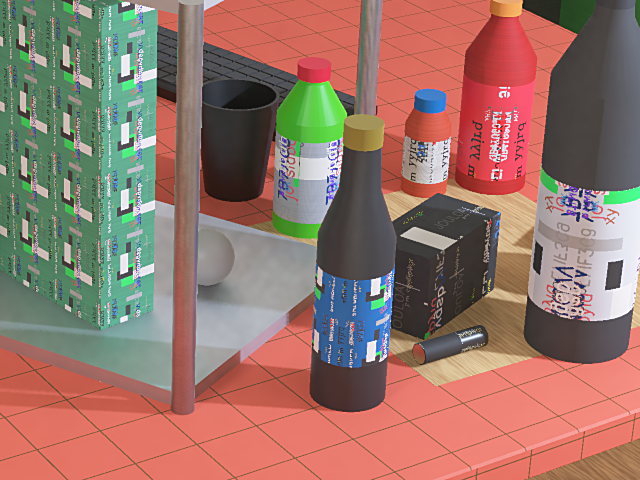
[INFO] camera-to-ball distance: 1.7 m
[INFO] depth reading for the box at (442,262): 1.7 m
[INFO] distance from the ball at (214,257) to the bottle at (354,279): 0.2 m
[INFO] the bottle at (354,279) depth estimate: 1.5 m
